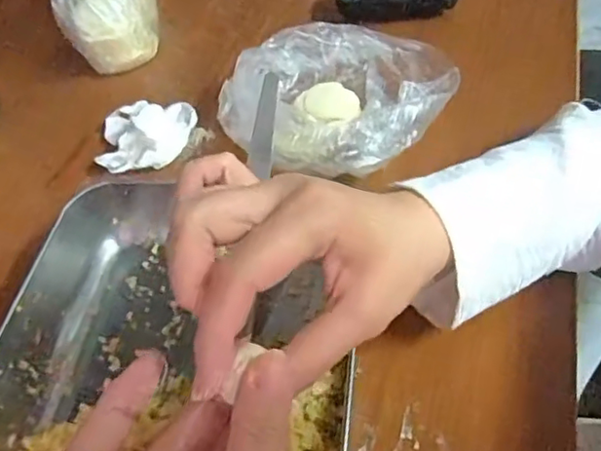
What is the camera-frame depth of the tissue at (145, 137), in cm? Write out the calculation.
Opposite edges: (103, 136), (195, 126)
Real span parallel to the image plane ≈ 7.4 cm
Span in pixels = sqrt((195 - 103)^2 + (136 - 126)^2) = 93 px
Focal length ≈ 590 px
Depth = focal length * real span / span in pixels = 590 * 7.4 / 93 = 46.9 cm
